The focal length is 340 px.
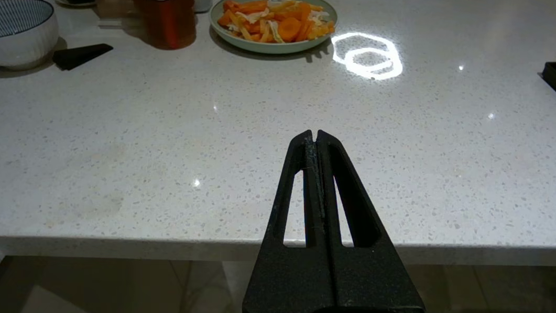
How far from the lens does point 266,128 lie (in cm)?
38.4

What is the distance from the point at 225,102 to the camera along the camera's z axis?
41.7 cm

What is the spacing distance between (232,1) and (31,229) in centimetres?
42.8

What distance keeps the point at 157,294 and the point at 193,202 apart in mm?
595

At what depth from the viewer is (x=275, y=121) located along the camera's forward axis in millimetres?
392

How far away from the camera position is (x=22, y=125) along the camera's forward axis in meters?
0.383

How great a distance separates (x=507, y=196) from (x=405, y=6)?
450 millimetres

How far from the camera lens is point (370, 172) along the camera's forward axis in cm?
33.9

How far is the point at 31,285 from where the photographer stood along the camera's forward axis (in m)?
0.376

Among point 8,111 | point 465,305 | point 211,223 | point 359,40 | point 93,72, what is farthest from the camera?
point 465,305

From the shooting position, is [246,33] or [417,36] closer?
[246,33]

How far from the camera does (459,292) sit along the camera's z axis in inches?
44.09

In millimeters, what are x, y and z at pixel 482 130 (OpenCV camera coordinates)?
(239, -30, 388)

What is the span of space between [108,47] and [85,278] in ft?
1.094

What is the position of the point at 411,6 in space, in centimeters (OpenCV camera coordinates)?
(25.2, -28.3, 63.4)

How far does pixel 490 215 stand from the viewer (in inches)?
12.03

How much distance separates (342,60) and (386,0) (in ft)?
0.843

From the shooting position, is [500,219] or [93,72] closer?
[500,219]

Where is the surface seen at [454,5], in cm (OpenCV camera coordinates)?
(33.9, -28.9, 64.2)

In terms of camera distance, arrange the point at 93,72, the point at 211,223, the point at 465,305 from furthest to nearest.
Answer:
the point at 465,305 > the point at 93,72 > the point at 211,223

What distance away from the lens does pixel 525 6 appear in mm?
644

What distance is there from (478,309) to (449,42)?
95.5 centimetres

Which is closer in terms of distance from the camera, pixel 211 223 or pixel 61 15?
pixel 211 223
